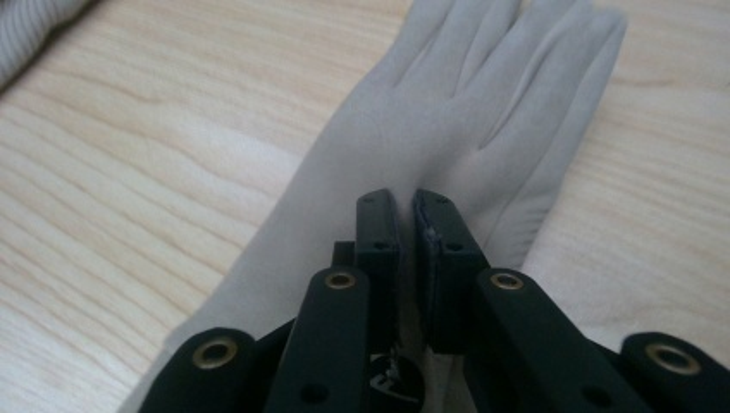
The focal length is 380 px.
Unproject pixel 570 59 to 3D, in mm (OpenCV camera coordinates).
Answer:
(70, -50, 126)

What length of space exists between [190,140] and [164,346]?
0.074 m

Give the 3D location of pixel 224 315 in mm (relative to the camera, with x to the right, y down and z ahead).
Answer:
(-35, 28, 94)

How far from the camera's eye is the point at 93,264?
0.393ft

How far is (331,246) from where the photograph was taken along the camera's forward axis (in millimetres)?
95

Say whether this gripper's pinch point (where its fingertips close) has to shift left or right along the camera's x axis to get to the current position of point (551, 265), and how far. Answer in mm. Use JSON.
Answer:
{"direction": "right", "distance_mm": 50}

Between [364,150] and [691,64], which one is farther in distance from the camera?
[691,64]

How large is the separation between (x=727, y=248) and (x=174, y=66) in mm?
215

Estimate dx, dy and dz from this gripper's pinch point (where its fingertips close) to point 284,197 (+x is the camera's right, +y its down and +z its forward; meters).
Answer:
(-0.036, -0.010, 0.017)

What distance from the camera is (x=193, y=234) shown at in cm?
12.4

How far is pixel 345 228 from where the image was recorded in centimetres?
9.7

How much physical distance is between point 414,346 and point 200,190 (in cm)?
9.2

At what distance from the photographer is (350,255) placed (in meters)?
0.084

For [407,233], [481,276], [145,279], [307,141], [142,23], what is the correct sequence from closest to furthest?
[481,276] < [407,233] < [145,279] < [307,141] < [142,23]

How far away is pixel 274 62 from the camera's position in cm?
15.9

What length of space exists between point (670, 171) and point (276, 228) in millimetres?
139

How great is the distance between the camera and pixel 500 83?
4.68 inches

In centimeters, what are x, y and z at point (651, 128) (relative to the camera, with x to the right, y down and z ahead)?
(11.0, -3.0, 14.3)

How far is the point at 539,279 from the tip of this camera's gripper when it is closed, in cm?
4.7

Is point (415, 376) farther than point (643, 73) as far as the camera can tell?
No

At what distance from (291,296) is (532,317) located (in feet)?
0.177

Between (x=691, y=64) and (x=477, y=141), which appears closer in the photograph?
(x=477, y=141)

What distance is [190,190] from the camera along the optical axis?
0.432 ft

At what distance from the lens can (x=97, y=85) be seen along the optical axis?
155mm

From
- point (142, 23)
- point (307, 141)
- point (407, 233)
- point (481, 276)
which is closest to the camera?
point (481, 276)

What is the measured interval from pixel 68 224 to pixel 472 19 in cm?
16.7

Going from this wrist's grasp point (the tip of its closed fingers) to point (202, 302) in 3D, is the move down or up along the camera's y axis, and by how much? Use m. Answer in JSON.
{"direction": "down", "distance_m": 0.022}
